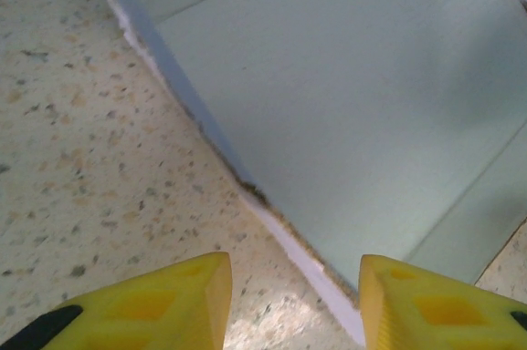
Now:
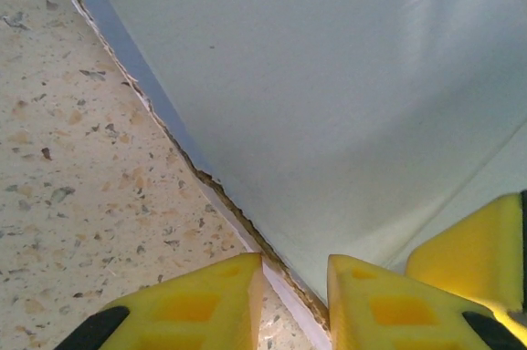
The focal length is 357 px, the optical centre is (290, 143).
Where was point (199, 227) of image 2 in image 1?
[139, 210]
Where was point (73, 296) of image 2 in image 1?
[1, 274]
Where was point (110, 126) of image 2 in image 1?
[51, 106]
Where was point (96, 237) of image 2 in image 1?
[30, 215]
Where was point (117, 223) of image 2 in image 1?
[53, 203]
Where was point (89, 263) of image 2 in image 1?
[20, 241]
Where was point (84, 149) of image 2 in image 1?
[22, 127]
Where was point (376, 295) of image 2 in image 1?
on the gripper
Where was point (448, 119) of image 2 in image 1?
[403, 115]
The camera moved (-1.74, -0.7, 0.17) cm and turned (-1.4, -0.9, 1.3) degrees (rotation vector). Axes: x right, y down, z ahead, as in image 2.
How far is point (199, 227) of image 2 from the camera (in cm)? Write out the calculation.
Match in image 1: (139, 210)
Lens distortion: small
Corrected for the turn = (139, 210) rotated by (1.4, 0.9, -1.3) degrees = (148, 204)
Shift in x = 148 − 199 = -51 px
Pixels from centre = 148 − 290 = -142 px
Depth = (focal length × move right − pixels from centre × move ahead) ÷ shift = (357 × (-1.74) − (-142) × 0.17) ÷ (-51) = (-621.18 − (-24.14)) ÷ (-51) = -597.04 ÷ (-51) = 11.7 cm
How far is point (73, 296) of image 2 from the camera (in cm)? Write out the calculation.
Match in image 1: (1, 274)
Lens distortion: small
Corrected for the turn = (1, 274) rotated by (1.4, 0.9, -1.3) degrees = (15, 269)
Shift in x = 15 − 73 = -58 px
Pixels from centre = 15 − 290 = -275 px
Depth = (focal length × move right − pixels from centre × move ahead) ÷ shift = (357 × (-1.74) − (-275) × 0.17) ÷ (-58) = (-621.18 − (-46.75)) ÷ (-58) = -574.43 ÷ (-58) = 9.9 cm
